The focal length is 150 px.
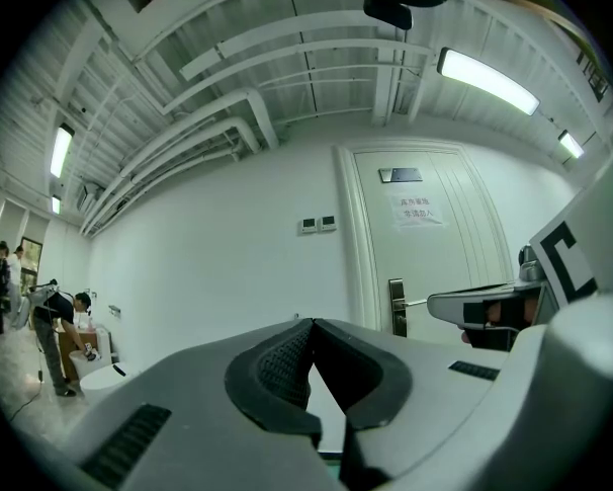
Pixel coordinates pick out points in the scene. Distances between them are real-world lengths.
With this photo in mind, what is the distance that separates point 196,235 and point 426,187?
177.7cm

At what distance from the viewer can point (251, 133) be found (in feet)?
3.438

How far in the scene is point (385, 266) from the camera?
0.783 m

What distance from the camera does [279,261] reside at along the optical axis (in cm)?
90.2

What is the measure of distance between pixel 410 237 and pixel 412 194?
0.306 meters

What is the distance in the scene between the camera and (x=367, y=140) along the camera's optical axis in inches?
40.85

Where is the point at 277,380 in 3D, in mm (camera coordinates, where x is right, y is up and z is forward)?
(-15, -67, 61)

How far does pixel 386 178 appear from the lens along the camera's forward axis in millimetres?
922

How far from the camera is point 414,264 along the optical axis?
2.463 feet

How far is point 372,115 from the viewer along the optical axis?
1.003m

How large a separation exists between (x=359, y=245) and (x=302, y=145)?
96.3cm

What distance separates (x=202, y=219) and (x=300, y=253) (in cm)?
91.8

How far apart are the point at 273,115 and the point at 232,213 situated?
1.037 m

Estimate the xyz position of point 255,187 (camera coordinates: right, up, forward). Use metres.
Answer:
(-0.394, 0.443, 1.107)

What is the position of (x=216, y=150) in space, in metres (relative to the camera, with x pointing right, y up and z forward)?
(-0.851, 0.896, 1.196)

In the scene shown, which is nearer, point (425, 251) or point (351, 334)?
point (351, 334)

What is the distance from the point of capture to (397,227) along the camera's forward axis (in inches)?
32.52

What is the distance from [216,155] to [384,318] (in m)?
1.787

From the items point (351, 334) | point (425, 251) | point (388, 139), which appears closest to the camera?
point (351, 334)

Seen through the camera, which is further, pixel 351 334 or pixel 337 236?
pixel 337 236

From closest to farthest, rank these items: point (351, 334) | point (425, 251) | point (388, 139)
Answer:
point (351, 334) → point (425, 251) → point (388, 139)

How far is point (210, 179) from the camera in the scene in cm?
127.0

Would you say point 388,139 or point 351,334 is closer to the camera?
point 351,334
